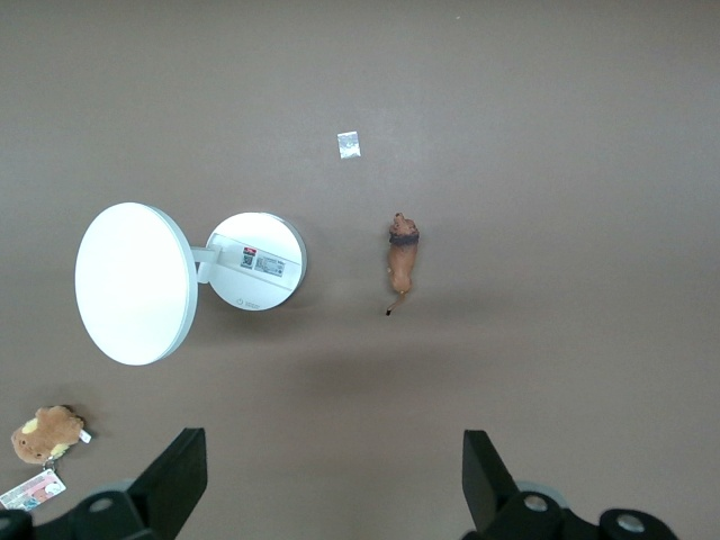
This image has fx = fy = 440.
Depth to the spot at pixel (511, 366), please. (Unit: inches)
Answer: approx. 22.2 in
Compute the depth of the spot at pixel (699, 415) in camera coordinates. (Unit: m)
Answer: approx. 0.570 m
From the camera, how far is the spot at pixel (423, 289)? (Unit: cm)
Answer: approx. 55.1 cm
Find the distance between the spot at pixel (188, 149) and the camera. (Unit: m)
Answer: approx. 0.529 m
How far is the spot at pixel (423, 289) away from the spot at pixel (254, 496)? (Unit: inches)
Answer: approx. 14.4 in
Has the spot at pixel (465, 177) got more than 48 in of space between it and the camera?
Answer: nope
